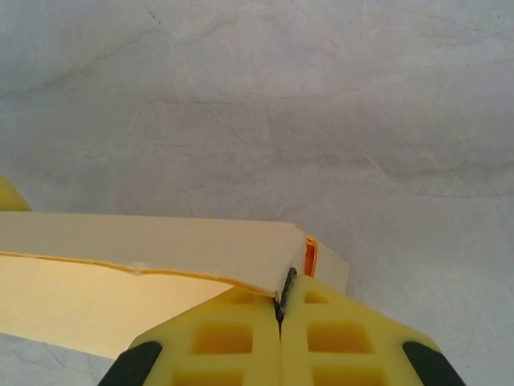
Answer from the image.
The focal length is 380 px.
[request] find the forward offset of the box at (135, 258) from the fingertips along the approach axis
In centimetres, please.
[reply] 1.4 cm
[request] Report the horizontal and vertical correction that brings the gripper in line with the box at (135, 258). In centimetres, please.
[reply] 4.0 cm to the left / 0.1 cm up
